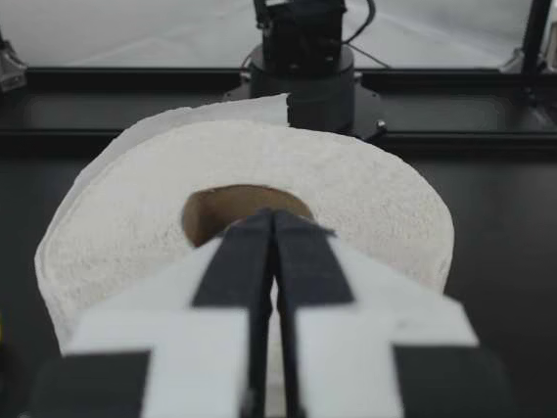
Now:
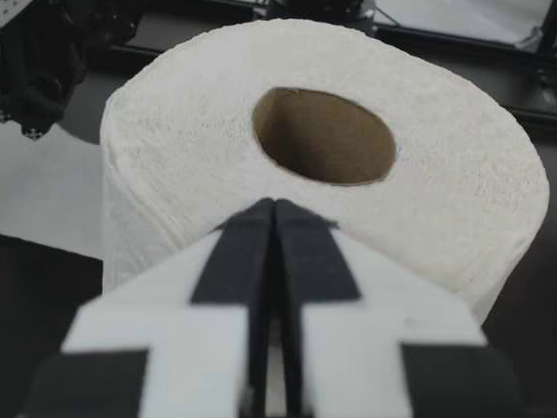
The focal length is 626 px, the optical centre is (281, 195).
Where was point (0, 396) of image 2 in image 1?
out of view
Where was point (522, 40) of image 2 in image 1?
[505, 63]
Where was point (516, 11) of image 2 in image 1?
[494, 36]
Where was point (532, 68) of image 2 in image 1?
[521, 88]
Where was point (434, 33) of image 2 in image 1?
[418, 71]
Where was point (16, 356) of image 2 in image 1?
out of view
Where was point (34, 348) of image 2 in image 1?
out of view
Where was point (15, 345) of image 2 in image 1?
out of view
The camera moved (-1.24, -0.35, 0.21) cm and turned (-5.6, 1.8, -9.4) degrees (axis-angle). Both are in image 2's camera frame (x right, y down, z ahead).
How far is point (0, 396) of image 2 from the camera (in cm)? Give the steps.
In image 1: out of view, so can't triangulate
Estimated depth ≈ 46.0 cm
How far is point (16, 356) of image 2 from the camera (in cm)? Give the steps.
In image 1: out of view, so can't triangulate
Estimated depth ≈ 48.3 cm
